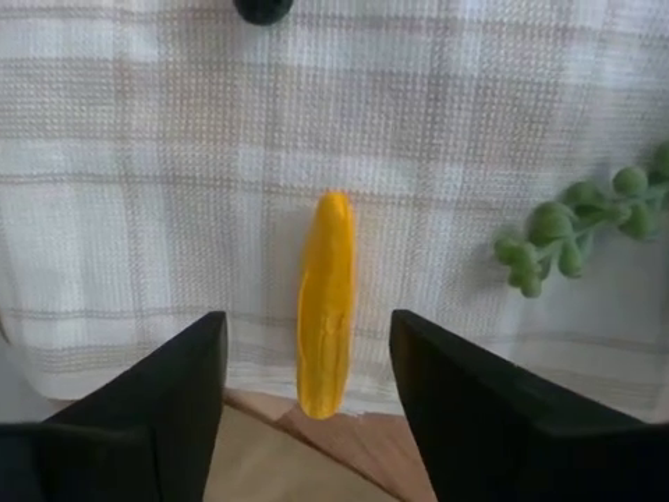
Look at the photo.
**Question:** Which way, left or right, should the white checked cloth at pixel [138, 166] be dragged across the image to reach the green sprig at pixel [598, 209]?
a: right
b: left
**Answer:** a

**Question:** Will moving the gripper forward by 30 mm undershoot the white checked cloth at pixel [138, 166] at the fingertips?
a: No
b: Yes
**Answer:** a

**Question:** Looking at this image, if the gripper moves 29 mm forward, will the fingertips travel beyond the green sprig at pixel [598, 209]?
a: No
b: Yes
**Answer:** b

